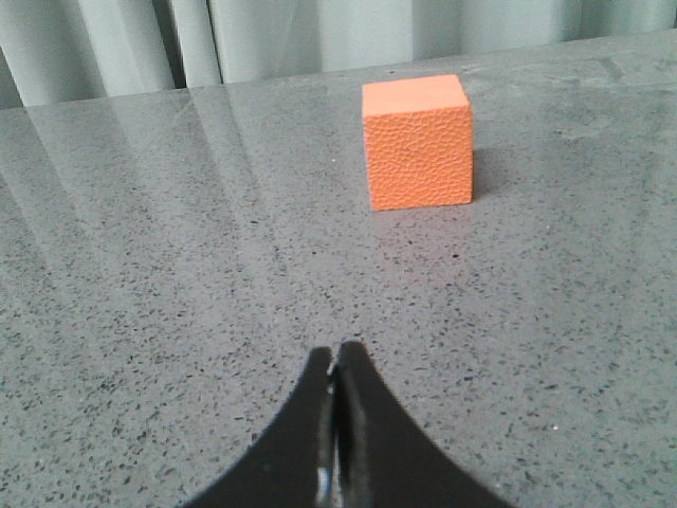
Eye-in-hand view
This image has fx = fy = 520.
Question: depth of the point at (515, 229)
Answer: About 11.0 inches

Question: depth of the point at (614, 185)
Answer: About 12.0 inches

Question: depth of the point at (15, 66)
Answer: About 25.1 inches

